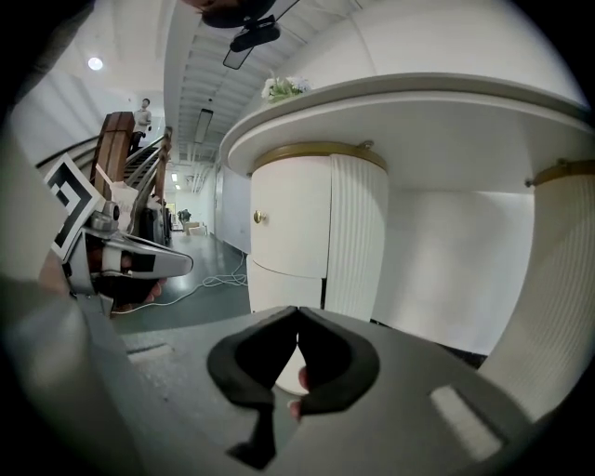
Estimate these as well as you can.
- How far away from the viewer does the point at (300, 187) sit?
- Approximately 242 millimetres
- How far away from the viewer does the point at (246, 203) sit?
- Approximately 1734 millimetres
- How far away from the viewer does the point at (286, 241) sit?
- Approximately 265 millimetres
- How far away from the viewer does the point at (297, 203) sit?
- Approximately 248 millimetres
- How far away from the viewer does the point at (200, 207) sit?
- Approximately 5014 millimetres
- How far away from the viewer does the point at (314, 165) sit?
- Approximately 231 millimetres
